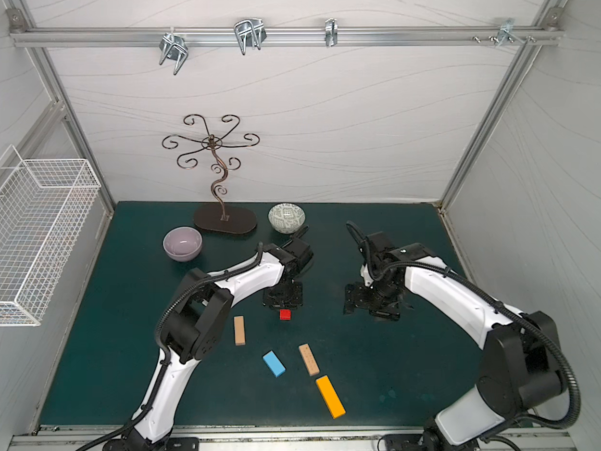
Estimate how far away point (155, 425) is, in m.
0.625
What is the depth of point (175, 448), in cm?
75.5
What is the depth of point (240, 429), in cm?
80.9
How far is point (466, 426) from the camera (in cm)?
59.1
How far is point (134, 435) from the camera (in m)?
0.646
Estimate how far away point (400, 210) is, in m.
1.247
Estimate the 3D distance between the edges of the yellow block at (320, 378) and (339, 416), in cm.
9.0
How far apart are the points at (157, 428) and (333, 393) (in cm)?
40.7
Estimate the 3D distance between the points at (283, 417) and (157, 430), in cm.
30.1
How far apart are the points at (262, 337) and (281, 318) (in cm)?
7.3
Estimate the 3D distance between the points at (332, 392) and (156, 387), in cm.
42.3
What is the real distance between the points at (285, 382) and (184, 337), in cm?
39.0
